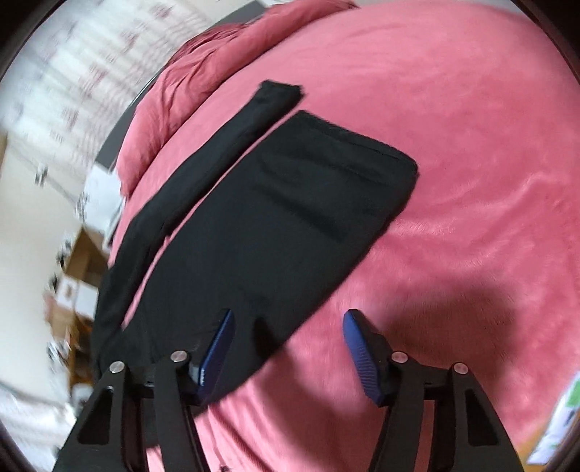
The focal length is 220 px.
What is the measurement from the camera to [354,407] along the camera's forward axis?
0.283ft

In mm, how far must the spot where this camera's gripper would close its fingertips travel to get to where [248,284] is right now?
33

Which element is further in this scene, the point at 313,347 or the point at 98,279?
the point at 98,279

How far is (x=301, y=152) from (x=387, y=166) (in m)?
0.07

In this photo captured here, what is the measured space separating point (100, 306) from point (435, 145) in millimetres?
496

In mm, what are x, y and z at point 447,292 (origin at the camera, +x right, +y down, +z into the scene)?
(74, 18, 83)

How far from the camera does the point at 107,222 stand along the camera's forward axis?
1.51m

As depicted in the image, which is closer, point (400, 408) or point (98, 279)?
point (400, 408)

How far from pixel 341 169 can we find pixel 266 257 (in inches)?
2.82

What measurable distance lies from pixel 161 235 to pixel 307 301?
8.80 inches

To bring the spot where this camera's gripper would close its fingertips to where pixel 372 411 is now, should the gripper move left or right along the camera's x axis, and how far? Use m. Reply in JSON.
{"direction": "right", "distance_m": 0.039}

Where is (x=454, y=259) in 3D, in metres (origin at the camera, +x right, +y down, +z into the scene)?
(0.080, 0.003, 0.086)

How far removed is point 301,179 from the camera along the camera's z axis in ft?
0.47

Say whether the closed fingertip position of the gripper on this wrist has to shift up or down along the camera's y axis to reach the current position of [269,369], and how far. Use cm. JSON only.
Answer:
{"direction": "down", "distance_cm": 3.3}

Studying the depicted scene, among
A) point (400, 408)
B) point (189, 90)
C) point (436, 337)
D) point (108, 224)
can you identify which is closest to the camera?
point (400, 408)

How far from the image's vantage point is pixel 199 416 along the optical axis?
0.13 meters

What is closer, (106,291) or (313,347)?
(313,347)

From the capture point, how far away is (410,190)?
4.11 inches

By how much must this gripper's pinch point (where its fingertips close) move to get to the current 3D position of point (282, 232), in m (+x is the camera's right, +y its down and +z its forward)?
(-0.005, -0.049, 0.008)

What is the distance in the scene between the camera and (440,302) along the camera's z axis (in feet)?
0.27

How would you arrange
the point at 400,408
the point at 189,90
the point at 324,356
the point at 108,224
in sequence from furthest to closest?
the point at 108,224 → the point at 189,90 → the point at 324,356 → the point at 400,408

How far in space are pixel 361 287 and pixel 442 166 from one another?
0.09m

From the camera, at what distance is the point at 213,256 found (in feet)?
0.55

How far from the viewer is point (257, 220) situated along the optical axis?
15.4 cm

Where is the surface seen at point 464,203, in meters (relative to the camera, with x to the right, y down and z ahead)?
(0.094, -0.026, 0.089)

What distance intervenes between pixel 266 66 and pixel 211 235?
559 millimetres

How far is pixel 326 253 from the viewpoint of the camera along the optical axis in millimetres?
118
